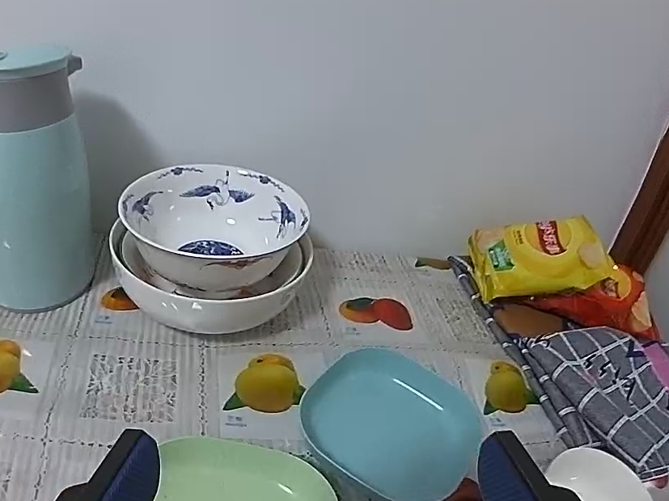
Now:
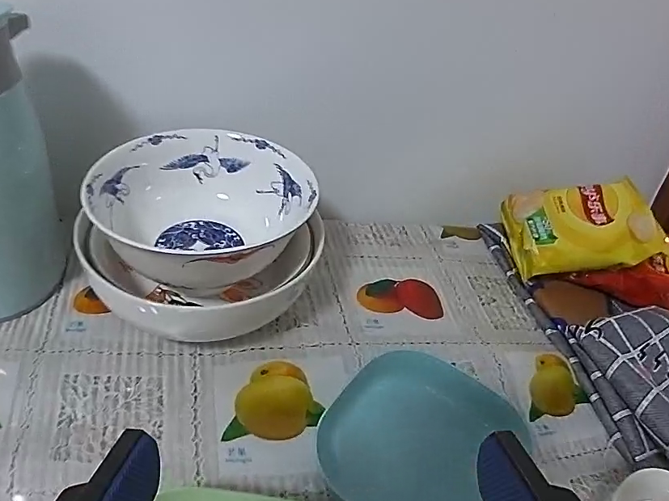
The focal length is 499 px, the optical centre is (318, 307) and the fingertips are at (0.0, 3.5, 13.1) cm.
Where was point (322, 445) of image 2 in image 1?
[304, 417]
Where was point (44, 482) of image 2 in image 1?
[74, 434]
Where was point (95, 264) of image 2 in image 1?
[126, 264]
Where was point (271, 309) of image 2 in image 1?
[267, 309]
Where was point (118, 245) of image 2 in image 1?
[146, 249]
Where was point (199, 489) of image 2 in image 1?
[203, 438]
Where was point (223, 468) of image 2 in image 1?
[223, 429]
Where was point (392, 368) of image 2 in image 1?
[366, 362]
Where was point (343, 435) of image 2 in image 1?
[322, 411]
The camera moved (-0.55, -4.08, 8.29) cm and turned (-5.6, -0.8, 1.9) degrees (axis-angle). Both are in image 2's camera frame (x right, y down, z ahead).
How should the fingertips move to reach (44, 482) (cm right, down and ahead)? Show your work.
Match in image 1: (74, 434)
Lens distortion: too large to triangulate
Depth by eye ≈ 26.8 cm
Right of the camera ≈ -17.4 cm
Down from the camera ≈ 11.2 cm
From the fingertips = (right, down, depth) − fingertips = (-17.4, 11.2, 26.8) − (0.0, 3.5, 13.1) = (-17.4, 7.7, 13.7) cm
Between the fingers? no
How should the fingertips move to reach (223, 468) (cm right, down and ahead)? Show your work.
Match in image 1: (223, 429)
Lens distortion: small
Corrected for the turn = (223, 429) rotated by (5.6, 0.8, -1.9) degrees = (235, 381)
Parallax in y = 381 − 468 = -87 px
Pixels from centre = 381 − 307 = 74 px
Depth = (focal length × move down − pixels from centre × move ahead) / parallax = (499 × (-4.08) − 74 × 8.29) / (-87) = (-2035.92 − 613.46) / (-87) = -2649.38 / (-87) = 30.5 cm
Right of the camera ≈ -6.1 cm
Down from the camera ≈ 10.4 cm
From the fingertips = (right, down, depth) − fingertips = (-6.1, 10.4, 30.5) − (0.0, 3.5, 13.1) = (-6.1, 6.9, 17.4) cm
Between the fingers? no
